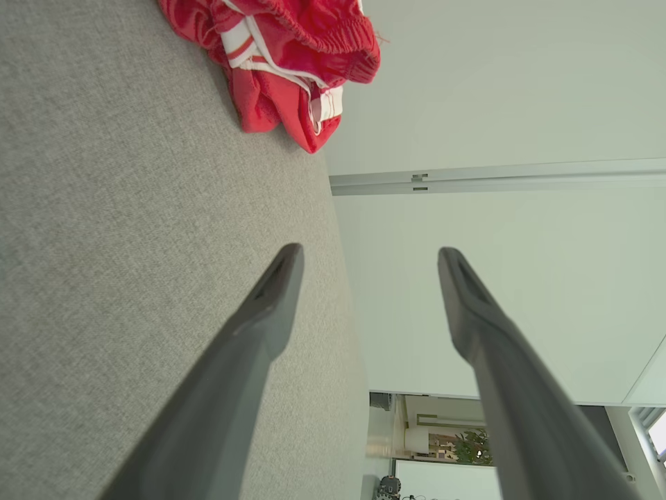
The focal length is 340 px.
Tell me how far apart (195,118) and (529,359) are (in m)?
0.193

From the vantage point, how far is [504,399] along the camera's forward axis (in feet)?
0.201

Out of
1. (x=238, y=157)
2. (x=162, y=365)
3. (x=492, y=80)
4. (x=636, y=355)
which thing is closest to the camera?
(x=162, y=365)

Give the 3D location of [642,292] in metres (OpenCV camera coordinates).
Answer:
(0.830, 0.115, 0.829)

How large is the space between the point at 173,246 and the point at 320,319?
0.232m

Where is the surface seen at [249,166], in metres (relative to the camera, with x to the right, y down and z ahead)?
(-0.058, -0.059, 0.240)

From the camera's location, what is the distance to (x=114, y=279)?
0.491 feet

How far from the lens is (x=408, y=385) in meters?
1.310

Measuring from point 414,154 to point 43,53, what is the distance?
0.667m

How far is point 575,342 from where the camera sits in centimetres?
99.6

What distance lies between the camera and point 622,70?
531 millimetres

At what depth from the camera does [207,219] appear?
0.201m

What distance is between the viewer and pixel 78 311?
136 millimetres

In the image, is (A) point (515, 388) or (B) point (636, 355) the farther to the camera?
(B) point (636, 355)

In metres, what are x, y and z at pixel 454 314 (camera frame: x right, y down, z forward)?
(0.031, 0.016, 0.084)

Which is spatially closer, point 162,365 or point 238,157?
point 162,365

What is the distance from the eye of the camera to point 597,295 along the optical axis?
865 millimetres

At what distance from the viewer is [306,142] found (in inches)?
11.30

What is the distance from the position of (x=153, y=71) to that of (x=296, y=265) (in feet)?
0.431

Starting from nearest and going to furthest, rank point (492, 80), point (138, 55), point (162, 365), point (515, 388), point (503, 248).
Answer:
1. point (515, 388)
2. point (138, 55)
3. point (162, 365)
4. point (492, 80)
5. point (503, 248)

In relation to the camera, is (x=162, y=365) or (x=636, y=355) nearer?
(x=162, y=365)

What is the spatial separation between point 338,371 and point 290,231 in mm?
241

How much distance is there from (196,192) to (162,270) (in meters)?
0.047
